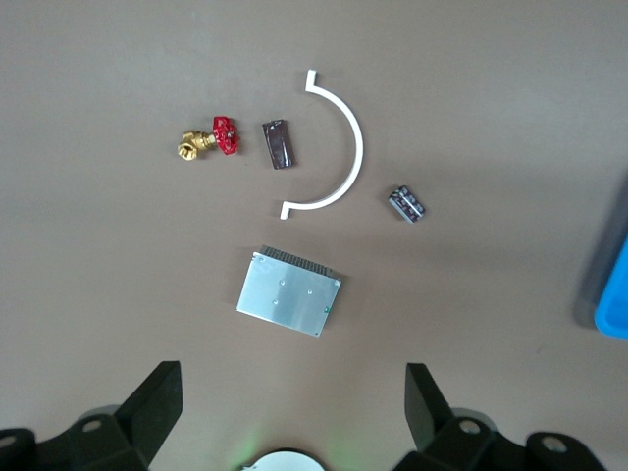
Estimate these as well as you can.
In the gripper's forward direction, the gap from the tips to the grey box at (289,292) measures 0.383 m.
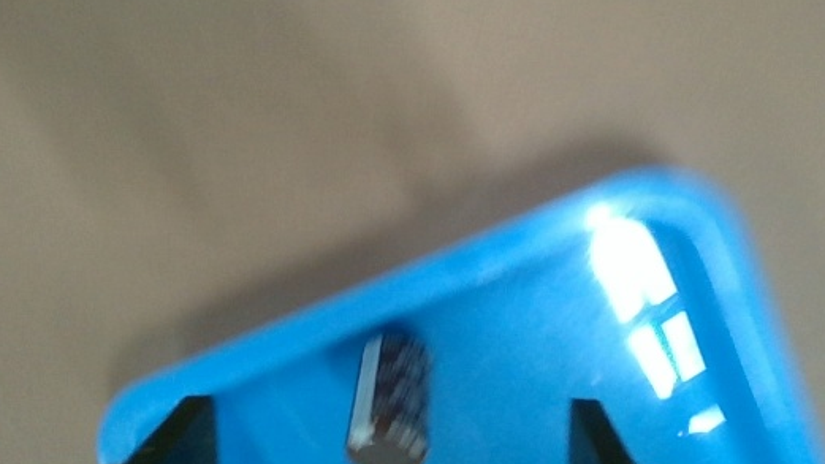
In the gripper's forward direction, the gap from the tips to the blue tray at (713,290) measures 0.055 m.
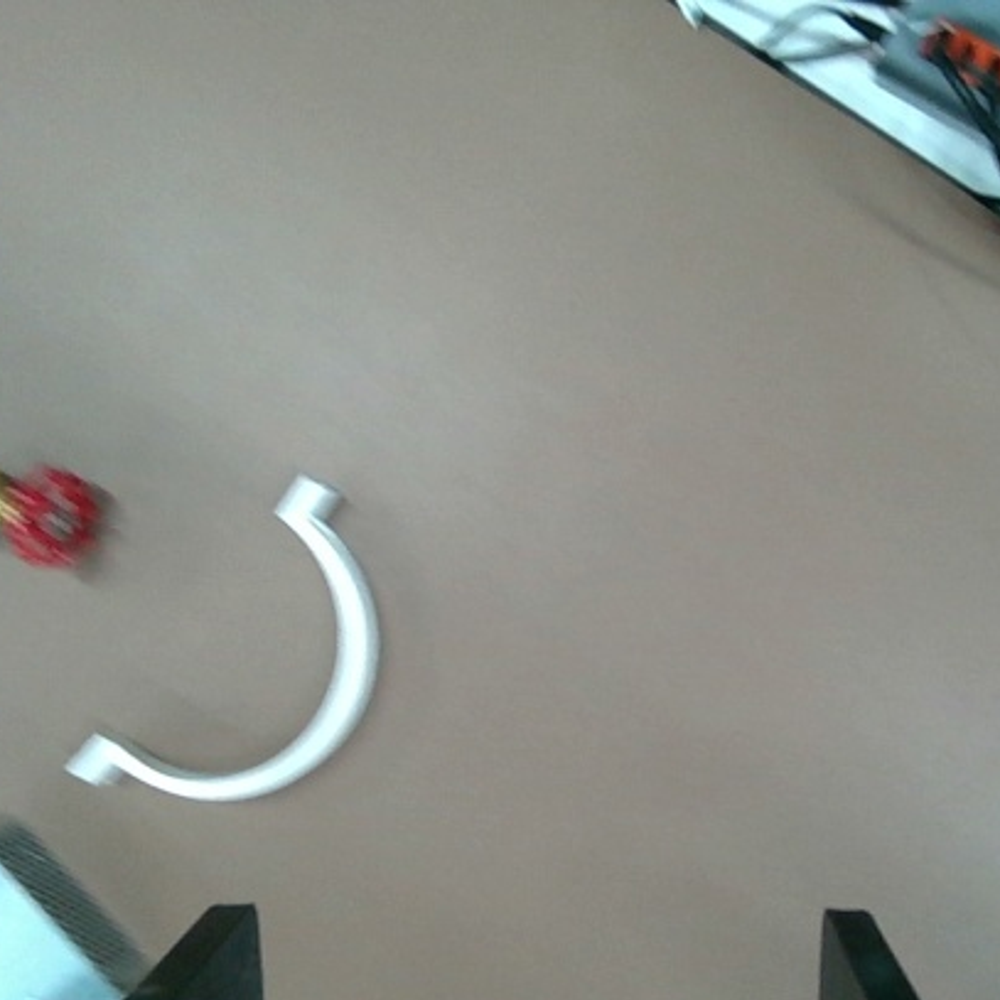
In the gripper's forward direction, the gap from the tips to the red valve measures 0.310 m.
